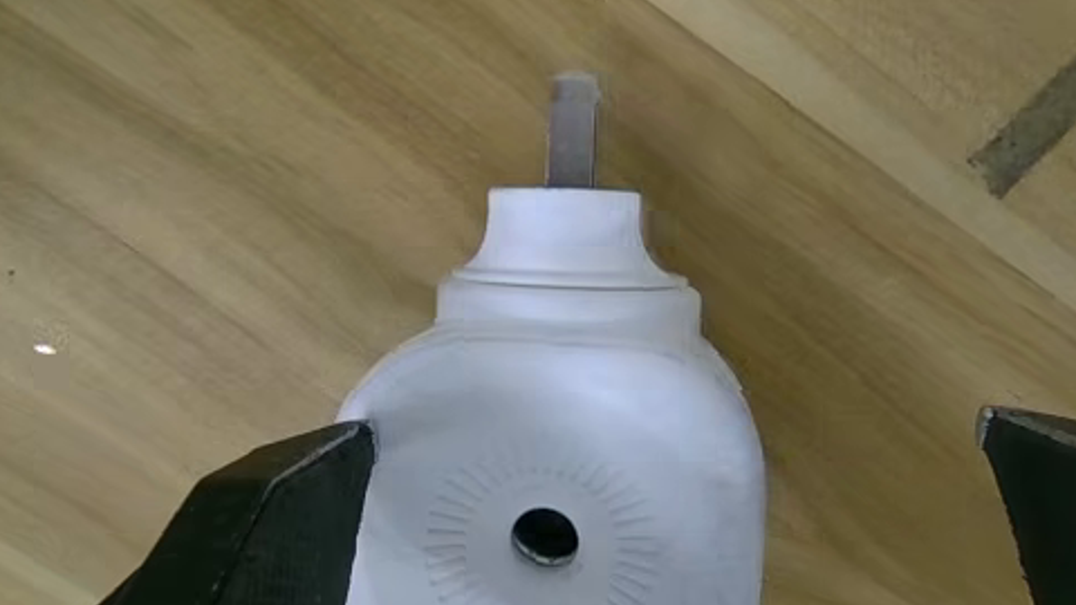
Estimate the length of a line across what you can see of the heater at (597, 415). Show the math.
Physical size: about 4.7 cm
Endpoints: (344, 415), (749, 415)
Size in the image = 749 - 344 = 405 px
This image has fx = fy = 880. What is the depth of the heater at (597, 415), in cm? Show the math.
Distance from the camera = focal length * physical size / size in the image = 880 * 4.7 / 405 = 10.2 cm
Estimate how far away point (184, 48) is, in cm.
13.3
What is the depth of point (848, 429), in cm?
14.8
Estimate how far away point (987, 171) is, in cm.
14.2
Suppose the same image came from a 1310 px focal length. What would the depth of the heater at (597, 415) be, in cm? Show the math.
Distance from the camera = focal length * physical size / size in the image = 1310 * 4.7 / 405 = 15.2 cm
